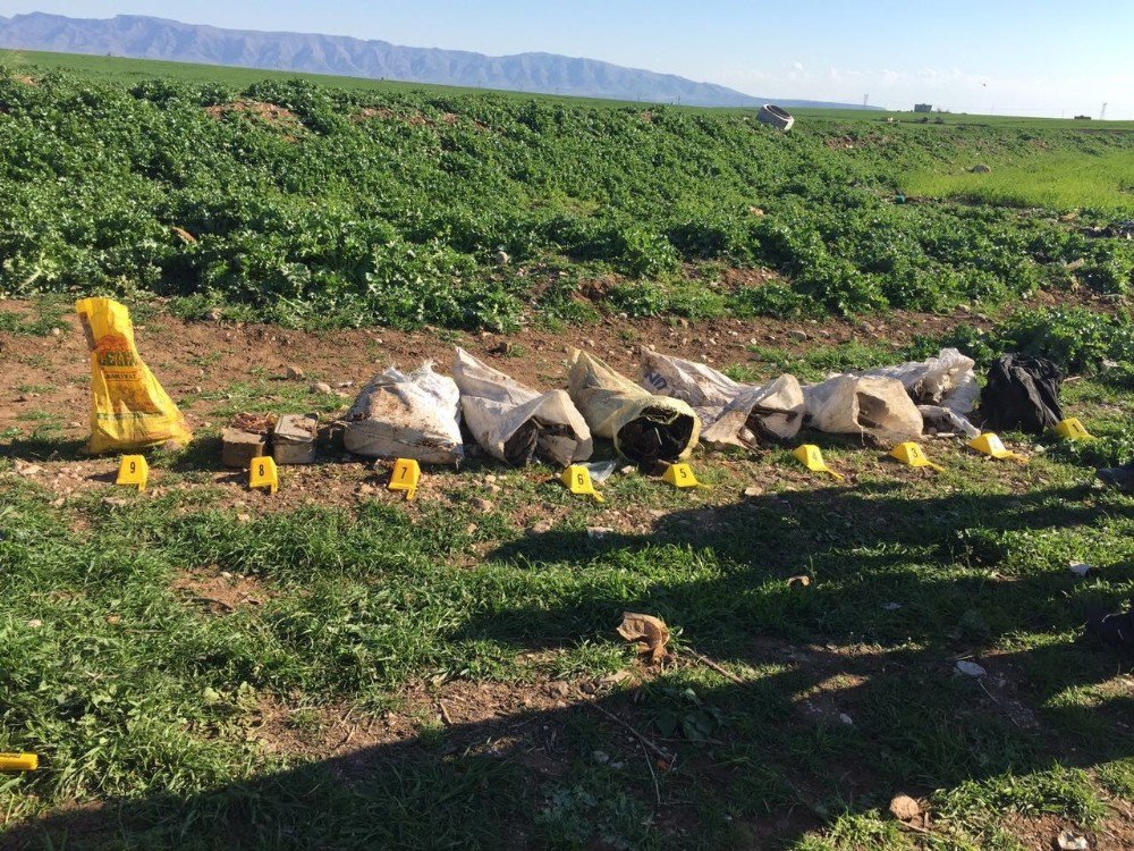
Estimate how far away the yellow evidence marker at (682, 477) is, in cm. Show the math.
Opposite edges: (663, 473), (707, 487)
Real span across the line of sight ≈ 29.2 cm
Span in pixels = sqrt((707 - 663)^2 + (487 - 473)^2) = 46 px
Focal length ≈ 790 px
Distance = focal length * real span / span in pixels = 790 * 29.2 / 46 = 501.5 cm
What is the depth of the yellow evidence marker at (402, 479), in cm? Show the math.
Opposite edges: (415, 460), (404, 496)
Real span across the line of sight ≈ 21.7 cm
Span in pixels = sqrt((415 - 404)^2 + (496 - 460)^2) = 38 px
Distance = focal length * real span / span in pixels = 790 * 21.7 / 38 = 451.1 cm
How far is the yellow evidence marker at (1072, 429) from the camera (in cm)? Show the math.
Opposite edges: (1055, 427), (1093, 437)
Real span across the line of sight ≈ 31.7 cm
Span in pixels = sqrt((1093 - 1055)^2 + (437 - 427)^2) = 39 px
Distance = focal length * real span / span in pixels = 790 * 31.7 / 39 = 642.1 cm
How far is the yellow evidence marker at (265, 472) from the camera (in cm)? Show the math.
Opposite edges: (269, 456), (269, 493)
Real span across the line of sight ≈ 20.8 cm
Span in pixels = 493 - 456 = 37 px
Distance = focal length * real span / span in pixels = 790 * 20.8 / 37 = 444.1 cm
